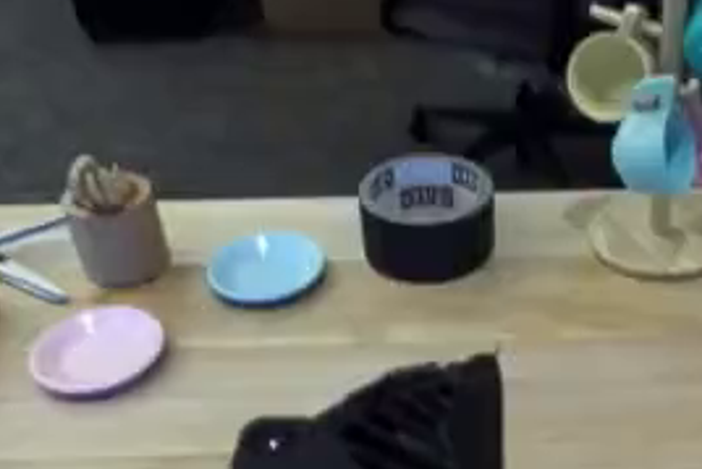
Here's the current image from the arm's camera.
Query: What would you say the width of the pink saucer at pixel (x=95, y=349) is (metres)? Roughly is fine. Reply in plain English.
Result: The physical width of the pink saucer at pixel (x=95, y=349) comes out to 0.08 m.
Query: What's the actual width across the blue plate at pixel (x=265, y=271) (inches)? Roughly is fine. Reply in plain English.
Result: Edge to edge, the blue plate at pixel (x=265, y=271) spans 3 in.
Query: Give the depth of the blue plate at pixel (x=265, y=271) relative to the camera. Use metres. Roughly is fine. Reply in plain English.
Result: Seen from the camera, the blue plate at pixel (x=265, y=271) lies at a depth of 0.66 m.
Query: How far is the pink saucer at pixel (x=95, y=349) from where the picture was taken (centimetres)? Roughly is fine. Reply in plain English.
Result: The camera is separated from the pink saucer at pixel (x=95, y=349) by 60 cm.
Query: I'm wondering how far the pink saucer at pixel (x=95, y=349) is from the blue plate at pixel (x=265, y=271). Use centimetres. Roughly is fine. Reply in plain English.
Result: The blue plate at pixel (x=265, y=271) and the pink saucer at pixel (x=95, y=349) are 12 cm apart.
